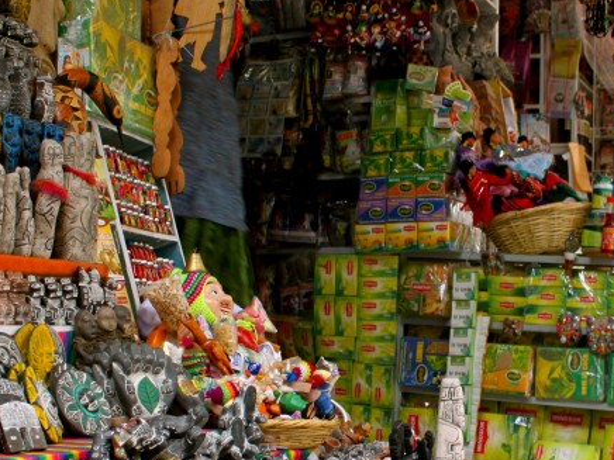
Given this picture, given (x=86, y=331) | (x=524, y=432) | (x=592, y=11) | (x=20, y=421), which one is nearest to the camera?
(x=20, y=421)

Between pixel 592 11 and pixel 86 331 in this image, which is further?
pixel 592 11

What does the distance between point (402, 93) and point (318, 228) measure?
2.86ft

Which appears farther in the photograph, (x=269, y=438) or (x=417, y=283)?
(x=417, y=283)

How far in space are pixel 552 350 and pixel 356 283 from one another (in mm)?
1068

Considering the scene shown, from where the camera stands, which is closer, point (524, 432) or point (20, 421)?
point (20, 421)

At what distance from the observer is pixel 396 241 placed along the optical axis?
17.1 feet

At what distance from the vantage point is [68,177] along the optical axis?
11.2 feet

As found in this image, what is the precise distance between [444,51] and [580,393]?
204 centimetres

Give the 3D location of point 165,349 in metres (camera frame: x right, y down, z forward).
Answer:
(-0.46, 0.40, 3.46)

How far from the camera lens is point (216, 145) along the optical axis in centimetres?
473

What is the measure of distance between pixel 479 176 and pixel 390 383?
3.78ft

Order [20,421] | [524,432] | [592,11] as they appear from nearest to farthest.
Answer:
[20,421]
[524,432]
[592,11]

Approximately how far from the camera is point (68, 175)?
11.2ft

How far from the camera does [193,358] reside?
3582 millimetres

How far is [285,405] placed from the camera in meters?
3.74

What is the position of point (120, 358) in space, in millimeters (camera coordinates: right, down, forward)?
(-548, 380, 3112)

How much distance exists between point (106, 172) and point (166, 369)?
106cm

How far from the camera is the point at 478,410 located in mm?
5110

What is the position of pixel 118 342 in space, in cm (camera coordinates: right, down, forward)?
(-56, 34, 318)

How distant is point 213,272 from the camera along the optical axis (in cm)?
463

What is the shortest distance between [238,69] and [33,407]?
3.17 metres

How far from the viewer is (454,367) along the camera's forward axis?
5029 mm
